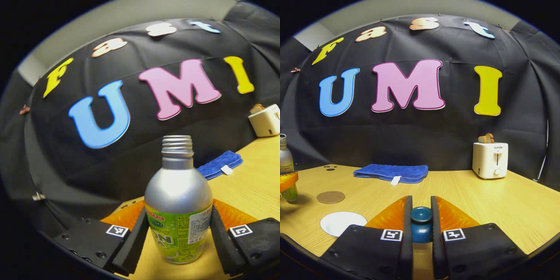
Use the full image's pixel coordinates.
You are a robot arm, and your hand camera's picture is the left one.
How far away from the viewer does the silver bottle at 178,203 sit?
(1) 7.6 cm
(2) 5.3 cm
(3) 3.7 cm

1

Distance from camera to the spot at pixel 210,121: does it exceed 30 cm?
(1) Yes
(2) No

1

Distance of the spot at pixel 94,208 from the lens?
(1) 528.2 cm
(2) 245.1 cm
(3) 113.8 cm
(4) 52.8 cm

4

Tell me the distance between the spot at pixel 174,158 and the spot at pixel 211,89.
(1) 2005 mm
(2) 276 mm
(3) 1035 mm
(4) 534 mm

4

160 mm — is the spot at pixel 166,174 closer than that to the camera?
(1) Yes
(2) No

1

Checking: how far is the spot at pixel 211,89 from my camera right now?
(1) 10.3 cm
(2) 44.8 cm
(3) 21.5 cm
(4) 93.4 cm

2

